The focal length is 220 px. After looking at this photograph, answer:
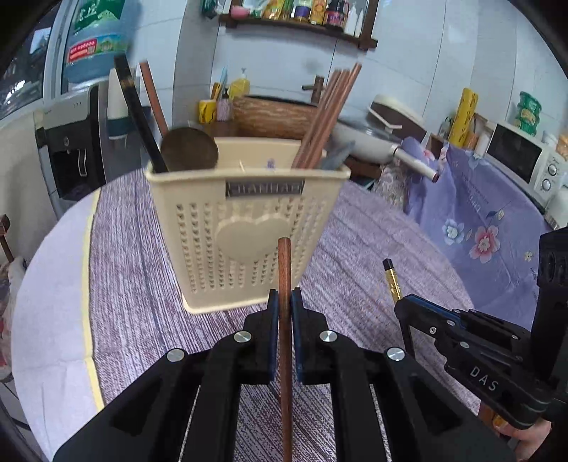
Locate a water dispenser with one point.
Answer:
(75, 149)

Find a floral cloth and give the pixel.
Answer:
(479, 220)

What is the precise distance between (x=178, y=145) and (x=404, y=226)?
44.5 cm

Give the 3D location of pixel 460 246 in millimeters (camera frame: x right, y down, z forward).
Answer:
(755, 31, 707)

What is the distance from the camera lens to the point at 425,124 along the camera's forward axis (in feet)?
3.115

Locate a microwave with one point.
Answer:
[522, 159]

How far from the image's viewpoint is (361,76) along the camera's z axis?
0.830 m

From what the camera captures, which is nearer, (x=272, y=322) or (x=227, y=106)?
(x=272, y=322)

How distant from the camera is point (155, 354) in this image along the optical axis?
0.157 meters

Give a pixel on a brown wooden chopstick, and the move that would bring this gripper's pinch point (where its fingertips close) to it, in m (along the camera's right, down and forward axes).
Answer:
(285, 270), offset (0.001, -0.016, -0.002)

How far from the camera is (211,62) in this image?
0.766m

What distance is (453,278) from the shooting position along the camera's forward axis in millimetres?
320

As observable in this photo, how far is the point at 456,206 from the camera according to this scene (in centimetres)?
77.6

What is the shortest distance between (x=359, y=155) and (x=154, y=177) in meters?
0.728

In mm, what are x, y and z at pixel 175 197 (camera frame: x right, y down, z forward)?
(-64, -24, 115)

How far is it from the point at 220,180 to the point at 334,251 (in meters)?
0.232

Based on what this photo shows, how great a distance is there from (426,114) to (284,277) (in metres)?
1.351

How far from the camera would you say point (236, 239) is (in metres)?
0.154

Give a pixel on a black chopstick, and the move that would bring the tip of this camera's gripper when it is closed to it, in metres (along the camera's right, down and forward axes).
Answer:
(137, 109), offset (-0.082, -0.106, -0.046)

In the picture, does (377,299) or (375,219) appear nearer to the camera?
(377,299)

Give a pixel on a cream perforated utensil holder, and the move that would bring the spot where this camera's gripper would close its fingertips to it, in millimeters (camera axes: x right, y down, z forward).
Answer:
(245, 227), offset (-27, -43, 19)

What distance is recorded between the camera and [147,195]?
340 millimetres

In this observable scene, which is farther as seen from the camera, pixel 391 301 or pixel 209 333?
pixel 391 301
